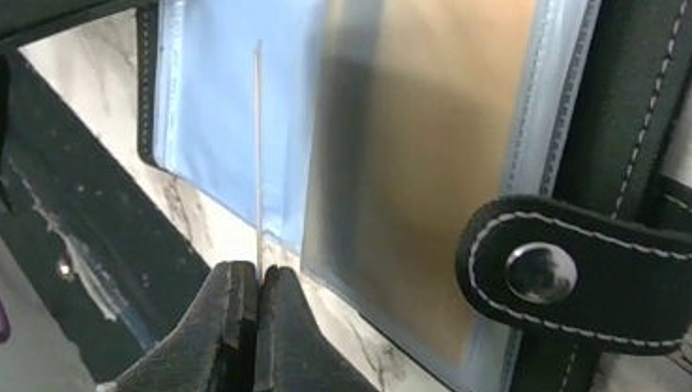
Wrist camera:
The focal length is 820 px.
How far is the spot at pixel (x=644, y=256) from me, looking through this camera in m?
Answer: Maybe 0.114 meters.
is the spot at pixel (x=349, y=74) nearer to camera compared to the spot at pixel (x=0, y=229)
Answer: yes
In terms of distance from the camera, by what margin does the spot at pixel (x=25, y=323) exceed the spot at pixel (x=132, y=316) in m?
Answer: Roughly 0.125 meters.
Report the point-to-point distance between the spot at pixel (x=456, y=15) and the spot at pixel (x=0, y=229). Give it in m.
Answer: About 0.364 meters apart.
